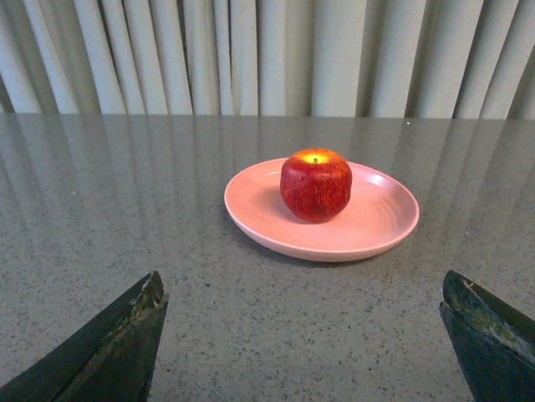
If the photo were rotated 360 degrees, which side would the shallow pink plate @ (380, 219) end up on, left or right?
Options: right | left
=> right
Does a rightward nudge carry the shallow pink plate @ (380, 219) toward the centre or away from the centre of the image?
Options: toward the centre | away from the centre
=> away from the centre
